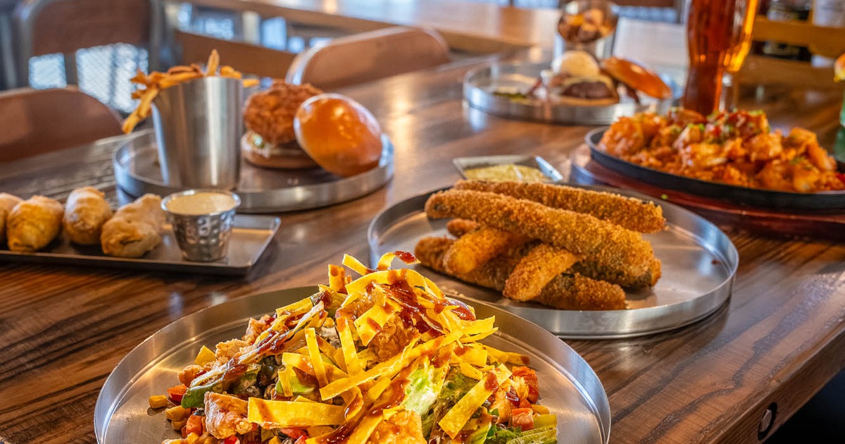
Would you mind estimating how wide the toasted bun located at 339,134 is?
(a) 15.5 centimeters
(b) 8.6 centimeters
b
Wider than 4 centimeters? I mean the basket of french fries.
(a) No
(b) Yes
b
